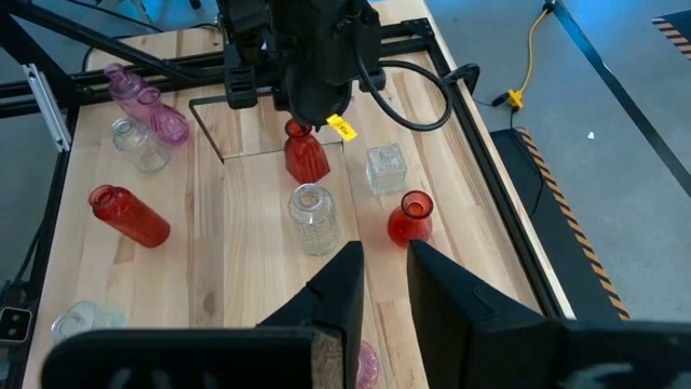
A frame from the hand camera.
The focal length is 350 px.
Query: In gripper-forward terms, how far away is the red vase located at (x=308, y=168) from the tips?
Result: approx. 41.2 cm
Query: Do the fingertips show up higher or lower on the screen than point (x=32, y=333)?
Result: higher
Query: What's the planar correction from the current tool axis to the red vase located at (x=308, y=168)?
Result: left by 7.7 cm, then down by 9.3 cm
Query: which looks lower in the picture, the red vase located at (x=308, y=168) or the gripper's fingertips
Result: the gripper's fingertips
